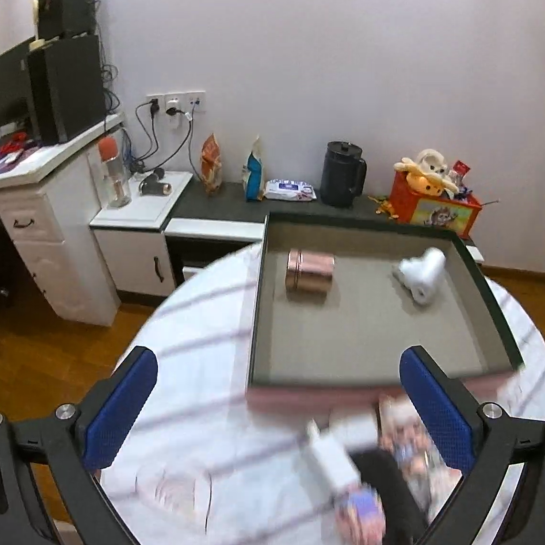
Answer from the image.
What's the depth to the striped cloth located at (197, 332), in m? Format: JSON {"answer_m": 0.301}
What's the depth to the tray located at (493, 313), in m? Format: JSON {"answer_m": 0.277}
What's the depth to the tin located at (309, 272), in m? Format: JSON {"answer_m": 0.326}
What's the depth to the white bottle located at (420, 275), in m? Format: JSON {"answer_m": 0.330}
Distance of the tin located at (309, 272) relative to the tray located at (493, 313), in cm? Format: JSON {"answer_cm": 23.3}
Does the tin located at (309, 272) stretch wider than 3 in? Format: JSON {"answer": false}
